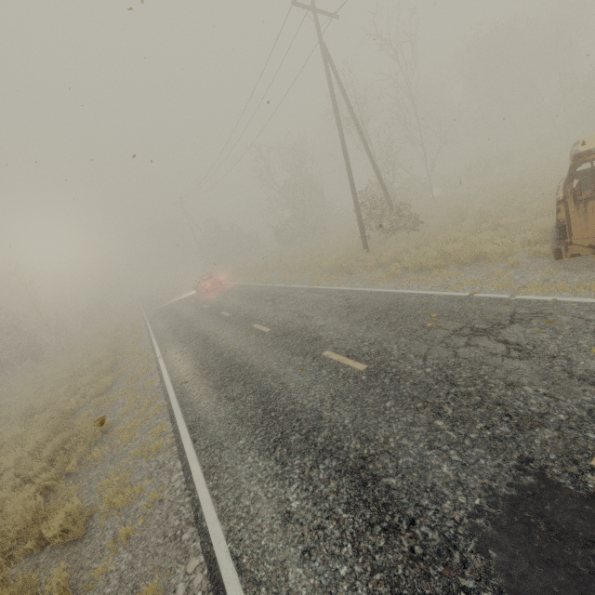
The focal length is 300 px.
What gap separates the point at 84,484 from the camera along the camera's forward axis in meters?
6.76

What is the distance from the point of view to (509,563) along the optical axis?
260 centimetres

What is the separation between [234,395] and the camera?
24.0 ft

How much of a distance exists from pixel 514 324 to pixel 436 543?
168 inches

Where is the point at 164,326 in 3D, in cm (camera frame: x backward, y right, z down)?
(-1927, -864, 190)

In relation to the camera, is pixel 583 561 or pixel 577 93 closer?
pixel 583 561

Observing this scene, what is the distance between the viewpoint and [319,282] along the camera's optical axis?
15.1 metres

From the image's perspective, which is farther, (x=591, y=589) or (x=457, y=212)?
(x=457, y=212)

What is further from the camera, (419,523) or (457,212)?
(457,212)

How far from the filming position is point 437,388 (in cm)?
482

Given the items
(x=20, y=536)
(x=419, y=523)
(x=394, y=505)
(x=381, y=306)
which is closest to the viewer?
(x=419, y=523)

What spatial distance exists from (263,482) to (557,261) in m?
8.63

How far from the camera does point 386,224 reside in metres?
16.9

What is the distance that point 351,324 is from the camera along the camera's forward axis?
8.32 m

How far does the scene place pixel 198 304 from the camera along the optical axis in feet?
70.6

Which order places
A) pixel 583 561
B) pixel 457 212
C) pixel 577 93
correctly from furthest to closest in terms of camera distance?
pixel 577 93 → pixel 457 212 → pixel 583 561

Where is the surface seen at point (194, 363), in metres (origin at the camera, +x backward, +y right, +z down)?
(-10.64, -3.67, 2.34)

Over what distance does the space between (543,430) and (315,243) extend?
83.8 ft

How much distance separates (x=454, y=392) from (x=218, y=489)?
4.05 meters

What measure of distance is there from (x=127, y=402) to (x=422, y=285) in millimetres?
10719

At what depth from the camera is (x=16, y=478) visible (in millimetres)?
8156

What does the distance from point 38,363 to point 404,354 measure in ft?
104
